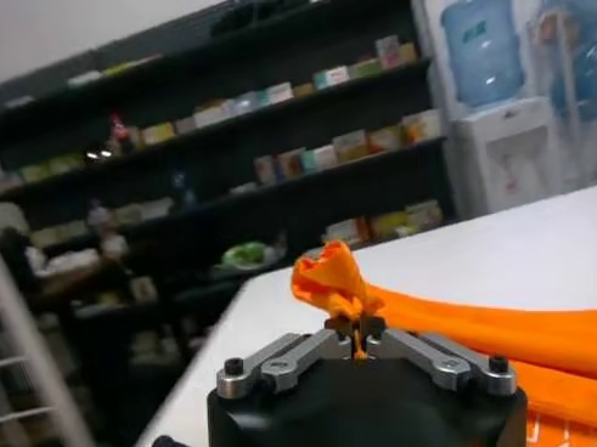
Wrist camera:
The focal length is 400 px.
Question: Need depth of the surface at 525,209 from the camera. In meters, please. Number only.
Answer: 0.569

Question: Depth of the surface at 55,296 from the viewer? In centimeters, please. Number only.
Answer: 128.0

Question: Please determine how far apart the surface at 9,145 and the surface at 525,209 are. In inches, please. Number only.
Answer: 94.8

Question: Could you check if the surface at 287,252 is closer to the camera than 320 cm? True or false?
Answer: true

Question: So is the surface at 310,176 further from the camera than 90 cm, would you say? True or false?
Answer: true

